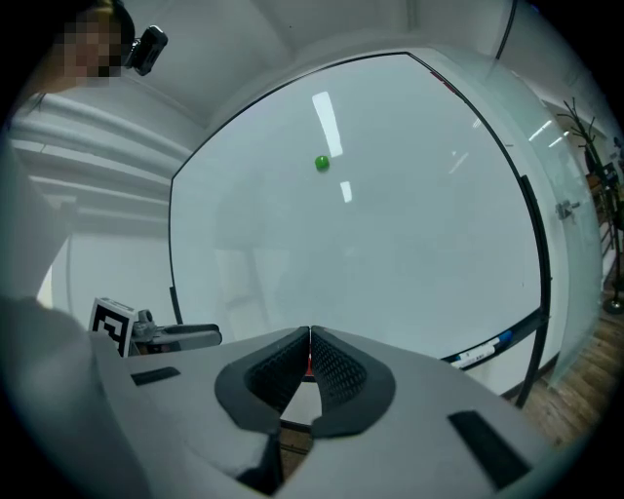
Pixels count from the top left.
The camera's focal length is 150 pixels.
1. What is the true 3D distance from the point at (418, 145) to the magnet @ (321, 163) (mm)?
214
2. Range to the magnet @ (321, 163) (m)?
0.289
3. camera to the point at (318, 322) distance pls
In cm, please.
28.6
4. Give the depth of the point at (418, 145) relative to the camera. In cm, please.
22.5
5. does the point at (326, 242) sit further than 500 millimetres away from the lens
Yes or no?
no
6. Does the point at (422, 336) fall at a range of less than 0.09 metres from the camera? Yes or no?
no
